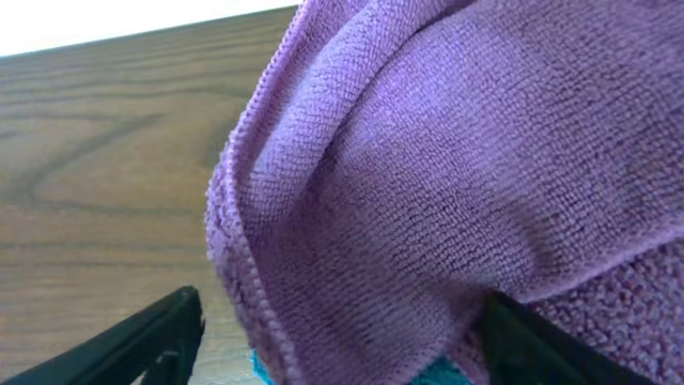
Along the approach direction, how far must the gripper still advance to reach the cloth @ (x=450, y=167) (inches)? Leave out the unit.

1.1

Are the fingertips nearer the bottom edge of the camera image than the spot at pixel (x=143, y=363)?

no

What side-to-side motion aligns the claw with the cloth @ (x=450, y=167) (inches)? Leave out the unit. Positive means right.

1.3

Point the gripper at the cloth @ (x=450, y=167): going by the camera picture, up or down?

up

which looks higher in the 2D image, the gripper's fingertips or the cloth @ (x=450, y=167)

the cloth @ (x=450, y=167)

